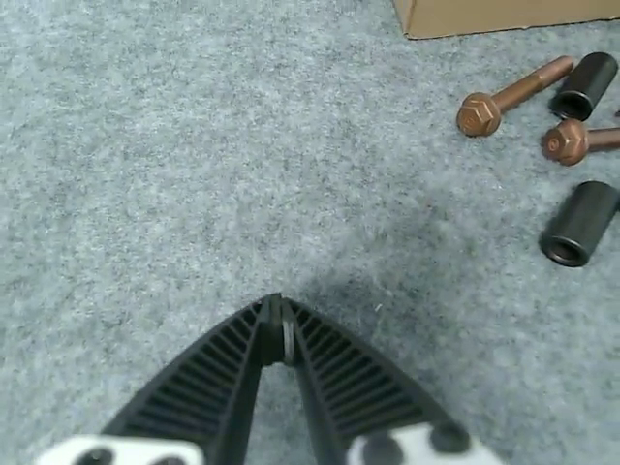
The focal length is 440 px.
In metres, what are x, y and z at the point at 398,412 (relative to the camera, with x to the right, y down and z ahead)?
(0.017, 0.034, 0.085)

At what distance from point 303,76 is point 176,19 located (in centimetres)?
8.0

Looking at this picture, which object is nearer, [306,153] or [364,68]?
[306,153]

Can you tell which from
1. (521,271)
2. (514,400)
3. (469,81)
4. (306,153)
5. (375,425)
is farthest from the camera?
(469,81)

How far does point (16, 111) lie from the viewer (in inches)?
8.24

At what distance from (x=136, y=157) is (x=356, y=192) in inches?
3.96

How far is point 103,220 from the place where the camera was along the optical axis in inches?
7.24

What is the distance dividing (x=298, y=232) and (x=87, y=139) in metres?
0.11

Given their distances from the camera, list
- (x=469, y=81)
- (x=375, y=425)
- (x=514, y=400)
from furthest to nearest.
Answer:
(x=469, y=81)
(x=514, y=400)
(x=375, y=425)

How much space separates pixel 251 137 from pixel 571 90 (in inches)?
5.86

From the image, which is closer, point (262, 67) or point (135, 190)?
point (135, 190)

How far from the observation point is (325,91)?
0.22 m

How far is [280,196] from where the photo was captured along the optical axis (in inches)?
7.48

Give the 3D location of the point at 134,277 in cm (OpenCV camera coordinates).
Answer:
(-6.9, 1.7, 17.3)

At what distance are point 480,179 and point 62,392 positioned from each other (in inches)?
7.31

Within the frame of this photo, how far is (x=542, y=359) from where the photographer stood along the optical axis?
16.1cm

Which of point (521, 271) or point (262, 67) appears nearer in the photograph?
point (521, 271)

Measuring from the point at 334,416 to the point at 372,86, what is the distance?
174mm

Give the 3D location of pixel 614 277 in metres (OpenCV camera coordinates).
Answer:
(0.122, 0.018, 0.175)

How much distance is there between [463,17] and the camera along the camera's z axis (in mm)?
227

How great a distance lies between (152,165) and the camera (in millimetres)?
196

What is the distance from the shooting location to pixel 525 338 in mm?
165

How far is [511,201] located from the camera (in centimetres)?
19.0
